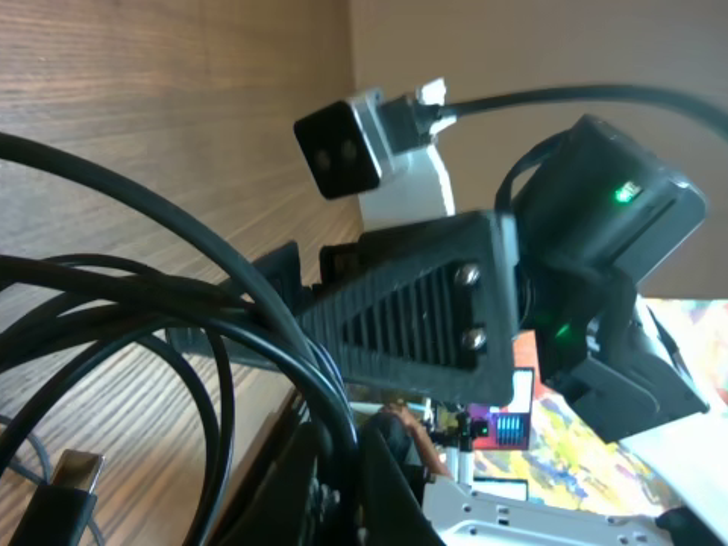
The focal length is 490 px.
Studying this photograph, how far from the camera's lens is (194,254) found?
1.195ft

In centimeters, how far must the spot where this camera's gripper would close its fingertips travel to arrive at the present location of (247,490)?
40.6

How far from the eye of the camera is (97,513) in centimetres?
27.4

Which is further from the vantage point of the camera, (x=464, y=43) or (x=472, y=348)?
(x=464, y=43)

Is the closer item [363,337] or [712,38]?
[363,337]

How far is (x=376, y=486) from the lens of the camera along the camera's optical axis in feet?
0.222

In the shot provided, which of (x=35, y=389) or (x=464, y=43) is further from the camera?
(x=464, y=43)

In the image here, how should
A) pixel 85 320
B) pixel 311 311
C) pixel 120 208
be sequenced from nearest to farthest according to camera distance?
pixel 85 320
pixel 311 311
pixel 120 208

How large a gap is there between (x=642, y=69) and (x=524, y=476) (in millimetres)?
2642

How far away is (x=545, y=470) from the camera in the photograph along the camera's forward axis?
2809mm

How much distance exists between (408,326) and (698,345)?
2.650m

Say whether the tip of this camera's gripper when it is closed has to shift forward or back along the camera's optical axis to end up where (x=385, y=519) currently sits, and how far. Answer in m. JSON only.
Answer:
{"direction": "back", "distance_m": 0.035}

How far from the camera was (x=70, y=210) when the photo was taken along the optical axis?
0.821 feet

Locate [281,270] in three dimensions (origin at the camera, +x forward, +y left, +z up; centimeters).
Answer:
(22.0, 3.7, 0.1)

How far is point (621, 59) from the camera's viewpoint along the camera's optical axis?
724mm

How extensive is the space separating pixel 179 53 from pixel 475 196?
0.599m

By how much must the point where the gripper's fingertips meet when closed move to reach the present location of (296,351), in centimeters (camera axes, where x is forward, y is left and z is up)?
(0.6, 0.9, 1.8)

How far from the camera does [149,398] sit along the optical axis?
0.317 metres

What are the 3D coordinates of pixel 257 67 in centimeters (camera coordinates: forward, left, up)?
(45.9, 10.1, 19.4)

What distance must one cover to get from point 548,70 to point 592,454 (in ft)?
8.301

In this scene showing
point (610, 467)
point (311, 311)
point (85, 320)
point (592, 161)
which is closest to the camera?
point (85, 320)

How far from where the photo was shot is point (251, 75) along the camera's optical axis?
0.446 metres

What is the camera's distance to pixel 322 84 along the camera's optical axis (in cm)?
64.8

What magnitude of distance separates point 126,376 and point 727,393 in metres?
2.802

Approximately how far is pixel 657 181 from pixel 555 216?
4.2 centimetres

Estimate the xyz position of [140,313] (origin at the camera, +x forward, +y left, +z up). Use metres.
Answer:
(0.095, 0.044, -0.008)

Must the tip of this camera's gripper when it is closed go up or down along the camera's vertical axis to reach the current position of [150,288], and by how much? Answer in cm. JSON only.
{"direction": "up", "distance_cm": 3.1}
